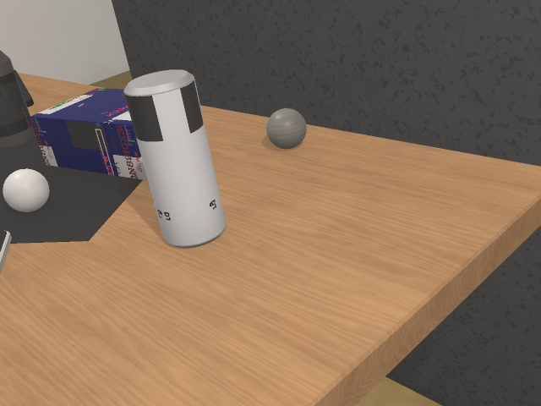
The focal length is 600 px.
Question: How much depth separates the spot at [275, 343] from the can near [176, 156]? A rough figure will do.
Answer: Just about 82 mm.

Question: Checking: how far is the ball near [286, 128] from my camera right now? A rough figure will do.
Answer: Its depth is about 617 mm.

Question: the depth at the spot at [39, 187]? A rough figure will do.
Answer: 585 mm or so.

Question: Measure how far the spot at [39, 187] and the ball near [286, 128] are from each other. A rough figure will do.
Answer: They're about 250 mm apart.

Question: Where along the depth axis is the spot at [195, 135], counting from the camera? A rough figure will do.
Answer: About 450 mm from the camera.

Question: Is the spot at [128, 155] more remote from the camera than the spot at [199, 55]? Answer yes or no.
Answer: no

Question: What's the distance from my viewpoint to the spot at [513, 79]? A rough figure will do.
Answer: The camera is 815 mm from the spot at [513, 79].

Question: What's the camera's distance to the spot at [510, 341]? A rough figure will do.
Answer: It's 1010 mm away.

